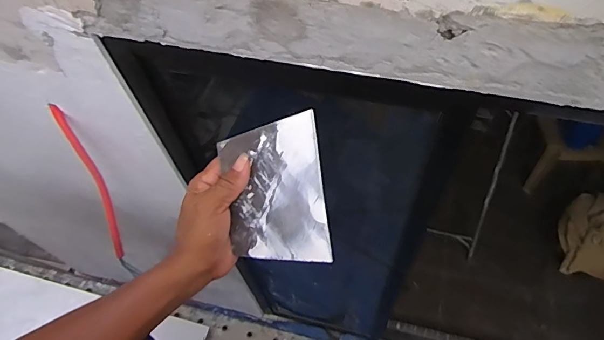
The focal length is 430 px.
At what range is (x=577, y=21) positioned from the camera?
0.474m

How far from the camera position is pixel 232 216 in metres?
0.434

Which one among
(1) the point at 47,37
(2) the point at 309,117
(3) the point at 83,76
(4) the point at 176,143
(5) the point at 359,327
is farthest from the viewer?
(5) the point at 359,327

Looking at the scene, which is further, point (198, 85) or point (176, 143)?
point (176, 143)

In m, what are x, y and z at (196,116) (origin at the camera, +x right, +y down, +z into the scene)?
(-0.248, -0.124, 1.010)

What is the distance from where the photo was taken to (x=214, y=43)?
2.246ft

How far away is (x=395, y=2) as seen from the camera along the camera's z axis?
516mm

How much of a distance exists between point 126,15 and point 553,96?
0.641m

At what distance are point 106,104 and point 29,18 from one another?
27.2 cm

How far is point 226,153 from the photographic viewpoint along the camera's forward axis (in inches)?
17.01

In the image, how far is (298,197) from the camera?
430 mm

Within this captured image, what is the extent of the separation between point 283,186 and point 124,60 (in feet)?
1.829

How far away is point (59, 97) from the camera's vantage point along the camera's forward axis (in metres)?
1.010

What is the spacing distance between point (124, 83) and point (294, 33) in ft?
1.488

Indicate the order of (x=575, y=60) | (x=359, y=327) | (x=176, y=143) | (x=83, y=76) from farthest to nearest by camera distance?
1. (x=359, y=327)
2. (x=176, y=143)
3. (x=83, y=76)
4. (x=575, y=60)

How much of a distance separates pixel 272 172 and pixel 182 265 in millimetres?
122

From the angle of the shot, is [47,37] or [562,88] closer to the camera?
[562,88]

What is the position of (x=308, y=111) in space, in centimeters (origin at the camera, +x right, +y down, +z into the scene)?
(0.6, -5.7, 42.3)

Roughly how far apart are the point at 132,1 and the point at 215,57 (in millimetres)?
279

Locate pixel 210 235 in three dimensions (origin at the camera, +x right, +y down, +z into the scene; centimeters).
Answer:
(-8.4, 5.9, 39.5)

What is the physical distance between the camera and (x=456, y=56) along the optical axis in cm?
56.0

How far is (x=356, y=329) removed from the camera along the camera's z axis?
8.940ft
